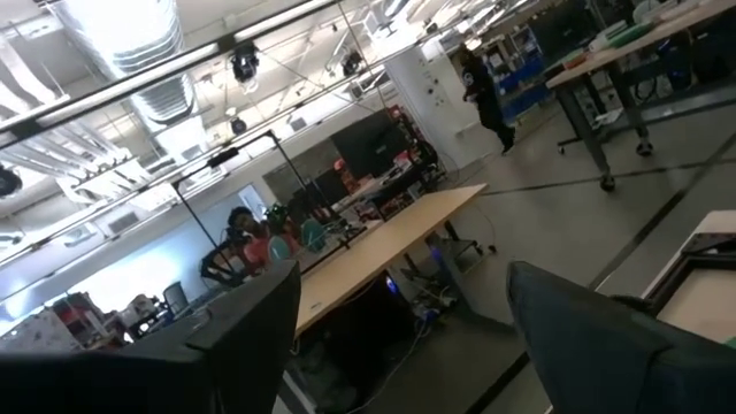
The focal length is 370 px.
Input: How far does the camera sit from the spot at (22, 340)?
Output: 3.71 metres.
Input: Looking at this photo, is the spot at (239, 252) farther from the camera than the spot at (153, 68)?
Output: Yes.
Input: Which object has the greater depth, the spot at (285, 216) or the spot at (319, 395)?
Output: The spot at (285, 216).
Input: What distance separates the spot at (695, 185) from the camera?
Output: 2.36 metres.
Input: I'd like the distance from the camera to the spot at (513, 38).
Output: 5.30 metres.
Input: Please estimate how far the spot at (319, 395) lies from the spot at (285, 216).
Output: 1.36 metres.
